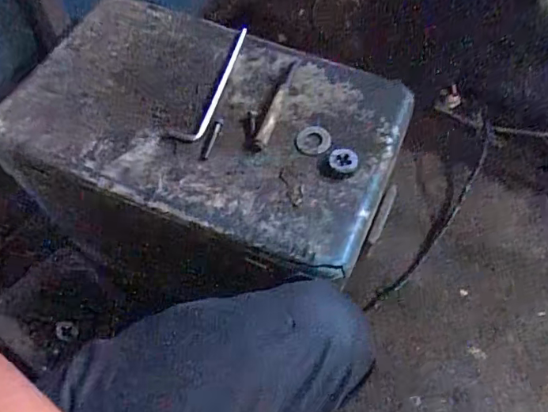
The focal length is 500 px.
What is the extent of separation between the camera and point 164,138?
0.642 meters

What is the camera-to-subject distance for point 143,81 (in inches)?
30.26

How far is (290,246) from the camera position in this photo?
561 mm

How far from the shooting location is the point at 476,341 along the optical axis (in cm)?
88.3

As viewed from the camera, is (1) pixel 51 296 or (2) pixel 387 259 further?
(2) pixel 387 259

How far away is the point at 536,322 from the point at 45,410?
2.803 feet

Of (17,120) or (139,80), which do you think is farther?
(139,80)

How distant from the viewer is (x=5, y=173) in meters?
0.608

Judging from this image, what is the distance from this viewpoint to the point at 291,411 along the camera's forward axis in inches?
31.05

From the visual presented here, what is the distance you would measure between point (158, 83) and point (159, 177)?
197 mm

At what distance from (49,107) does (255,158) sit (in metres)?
0.298

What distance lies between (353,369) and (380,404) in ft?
0.257

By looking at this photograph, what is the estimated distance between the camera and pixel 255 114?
64.9 cm

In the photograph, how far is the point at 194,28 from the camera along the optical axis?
67.2cm

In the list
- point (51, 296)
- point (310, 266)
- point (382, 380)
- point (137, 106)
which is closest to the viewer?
point (310, 266)

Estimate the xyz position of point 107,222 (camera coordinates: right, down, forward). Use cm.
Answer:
(-19.5, 1.9, 60.5)

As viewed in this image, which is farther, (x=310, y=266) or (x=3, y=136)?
(x=3, y=136)

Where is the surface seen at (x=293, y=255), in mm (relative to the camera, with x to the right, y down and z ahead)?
(22, 55, 557)

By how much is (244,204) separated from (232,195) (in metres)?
0.019

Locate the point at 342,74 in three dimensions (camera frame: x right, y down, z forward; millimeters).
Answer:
(94, -179, 684)

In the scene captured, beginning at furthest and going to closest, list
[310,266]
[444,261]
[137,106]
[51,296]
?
[444,261], [137,106], [51,296], [310,266]

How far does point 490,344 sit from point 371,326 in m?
0.236

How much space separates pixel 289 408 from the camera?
0.789 meters
